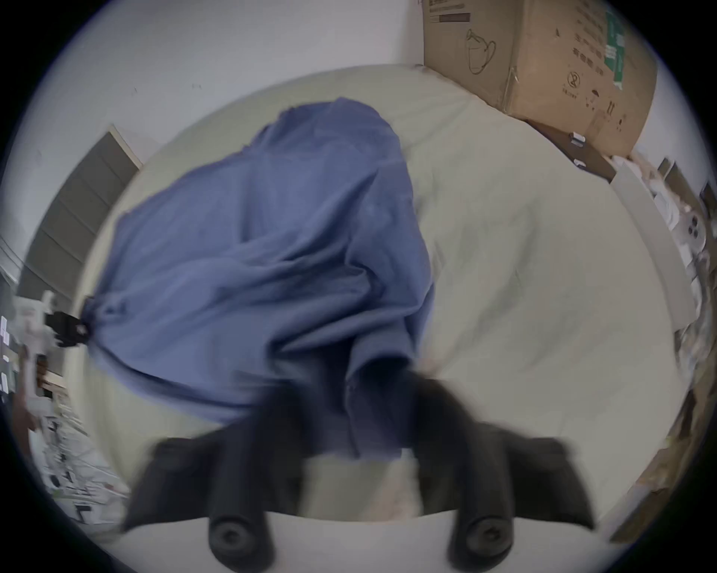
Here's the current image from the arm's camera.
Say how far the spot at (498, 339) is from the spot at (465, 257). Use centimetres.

approximately 5.6 cm

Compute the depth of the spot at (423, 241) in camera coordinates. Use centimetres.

approximately 14.1 cm

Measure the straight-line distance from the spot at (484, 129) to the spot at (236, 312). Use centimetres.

approximately 37.9 cm

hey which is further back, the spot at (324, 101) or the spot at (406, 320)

the spot at (324, 101)

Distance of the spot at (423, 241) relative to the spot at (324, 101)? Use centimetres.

approximately 35.3 cm

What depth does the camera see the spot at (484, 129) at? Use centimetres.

approximately 20.2 cm

